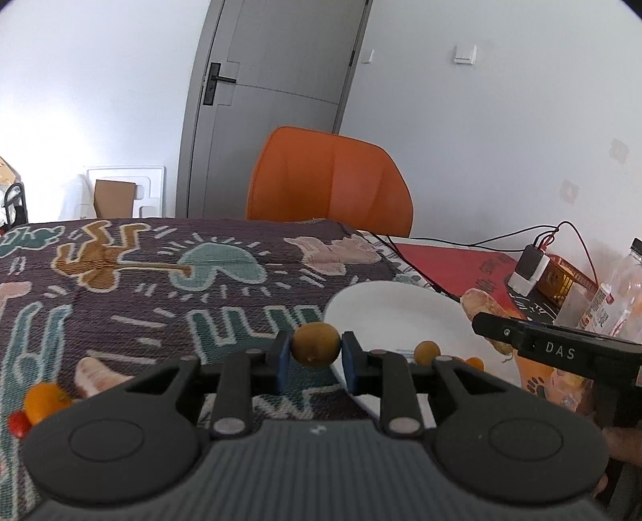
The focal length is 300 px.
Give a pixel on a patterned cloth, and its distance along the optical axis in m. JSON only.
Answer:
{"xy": [161, 289], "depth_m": 0.277}

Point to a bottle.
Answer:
(618, 297)

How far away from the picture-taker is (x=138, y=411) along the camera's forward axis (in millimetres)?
58

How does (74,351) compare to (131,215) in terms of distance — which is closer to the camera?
(74,351)

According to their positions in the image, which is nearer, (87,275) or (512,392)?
(512,392)

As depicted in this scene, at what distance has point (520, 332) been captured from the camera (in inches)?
5.84

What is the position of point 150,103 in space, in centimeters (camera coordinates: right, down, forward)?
(-83.8, -83.2, 115.3)

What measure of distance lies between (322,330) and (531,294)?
24.16 inches

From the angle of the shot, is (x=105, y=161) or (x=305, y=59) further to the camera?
(x=305, y=59)

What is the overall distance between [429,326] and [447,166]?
0.850 metres

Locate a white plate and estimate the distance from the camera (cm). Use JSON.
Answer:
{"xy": [385, 309], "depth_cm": 30.9}

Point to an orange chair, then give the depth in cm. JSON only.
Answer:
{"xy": [329, 180], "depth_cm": 77.7}

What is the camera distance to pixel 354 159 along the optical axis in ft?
2.579

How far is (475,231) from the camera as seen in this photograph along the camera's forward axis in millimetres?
875

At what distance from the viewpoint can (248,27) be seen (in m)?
1.122

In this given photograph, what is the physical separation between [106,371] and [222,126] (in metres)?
1.502

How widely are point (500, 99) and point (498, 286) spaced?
0.647 meters

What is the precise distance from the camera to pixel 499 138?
2.443 ft

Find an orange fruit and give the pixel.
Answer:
(42, 401)

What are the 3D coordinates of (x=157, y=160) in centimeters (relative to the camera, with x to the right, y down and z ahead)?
(-83.7, -57.1, 132.3)

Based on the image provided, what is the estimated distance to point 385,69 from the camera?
120.1cm

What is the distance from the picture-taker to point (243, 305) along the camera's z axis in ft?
0.955

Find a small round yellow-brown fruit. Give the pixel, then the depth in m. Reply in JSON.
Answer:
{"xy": [316, 344], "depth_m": 0.131}
